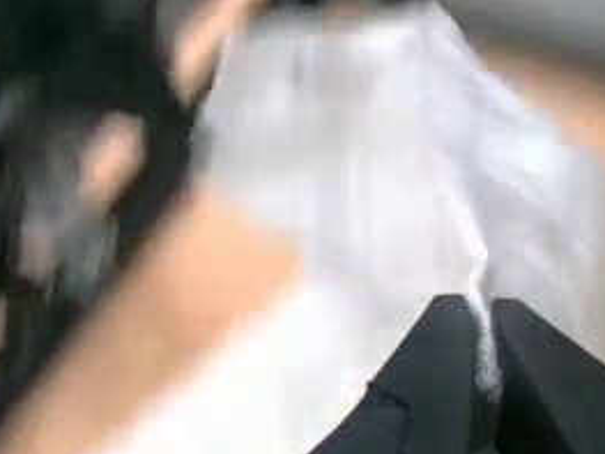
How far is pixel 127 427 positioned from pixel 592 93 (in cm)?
40.7

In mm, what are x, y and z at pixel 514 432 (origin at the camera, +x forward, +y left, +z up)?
(83, -24, -23)

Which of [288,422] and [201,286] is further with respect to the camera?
[201,286]

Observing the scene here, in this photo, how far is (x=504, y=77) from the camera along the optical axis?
0.50 m

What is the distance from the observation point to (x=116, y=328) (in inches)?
25.52

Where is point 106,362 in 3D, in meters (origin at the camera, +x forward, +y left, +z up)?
(0.634, 0.153, -0.108)

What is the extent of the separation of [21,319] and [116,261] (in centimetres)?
9.5

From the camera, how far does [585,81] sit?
1.485 ft

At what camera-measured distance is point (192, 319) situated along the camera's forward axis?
591 millimetres

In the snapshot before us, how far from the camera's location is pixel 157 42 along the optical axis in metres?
0.37

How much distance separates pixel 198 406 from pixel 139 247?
0.621ft

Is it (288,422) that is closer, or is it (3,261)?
(288,422)

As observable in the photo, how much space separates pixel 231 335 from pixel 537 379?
0.49 meters

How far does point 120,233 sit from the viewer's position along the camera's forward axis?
677mm

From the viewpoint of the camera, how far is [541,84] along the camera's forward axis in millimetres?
474

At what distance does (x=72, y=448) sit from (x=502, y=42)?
0.45 meters

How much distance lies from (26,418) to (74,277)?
12.1 cm

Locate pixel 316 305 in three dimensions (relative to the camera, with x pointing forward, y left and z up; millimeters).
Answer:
(513, -12, -53)

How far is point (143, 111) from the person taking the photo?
1.197ft

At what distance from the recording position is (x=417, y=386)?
7.5 cm
